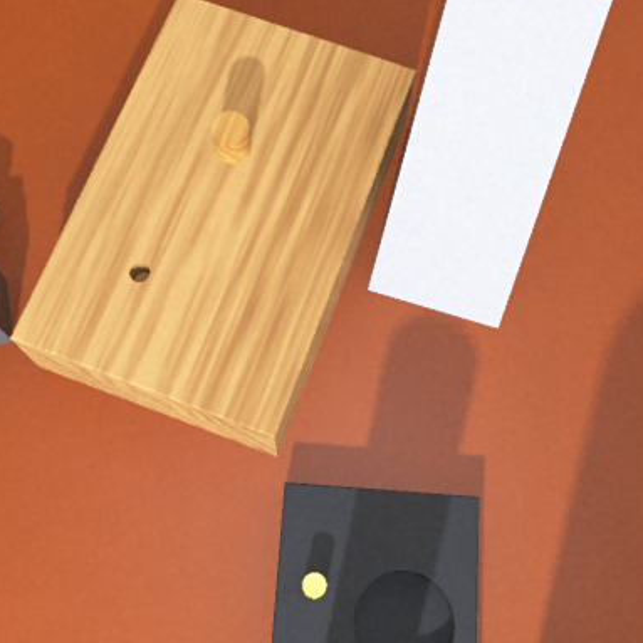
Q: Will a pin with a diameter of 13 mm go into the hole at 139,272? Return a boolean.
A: False
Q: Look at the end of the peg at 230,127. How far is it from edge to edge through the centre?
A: 11 mm.
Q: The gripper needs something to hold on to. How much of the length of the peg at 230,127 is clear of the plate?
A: 13 mm.
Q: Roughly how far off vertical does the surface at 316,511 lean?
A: 90 degrees.
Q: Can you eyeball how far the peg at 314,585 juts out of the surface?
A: 8 mm.
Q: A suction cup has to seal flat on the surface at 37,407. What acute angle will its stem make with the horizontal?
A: 90 degrees.
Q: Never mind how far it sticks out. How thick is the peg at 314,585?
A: 7 mm.
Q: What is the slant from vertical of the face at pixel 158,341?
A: 90 degrees.
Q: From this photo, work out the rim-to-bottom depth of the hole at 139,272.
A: 9 mm.
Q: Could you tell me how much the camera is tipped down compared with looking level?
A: 74 degrees.
